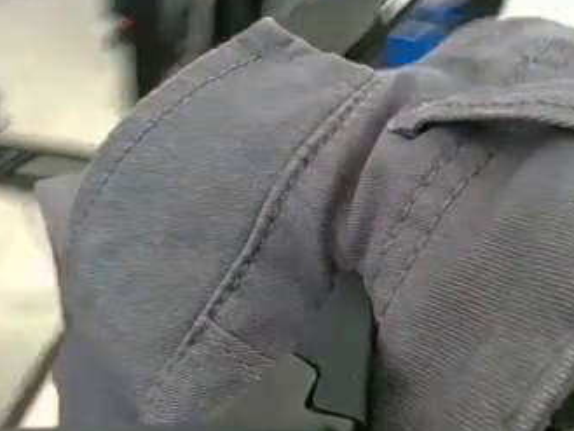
Is the camera more than 25 in away from pixel (47, 334)? (yes/no) Yes
What's the spatial distance between pixel (299, 56) and pixel (546, 231)? [inches] Leave out the unit. 3.0
please estimate depth for pixel (288, 383)
[inches] Leave out the unit. 2.7
Check: pixel (299, 56) nearer than 3 in to camera? (yes/no) No
So is pixel (564, 362) further from the camera than 3.3 in, would you say? (yes/no) No
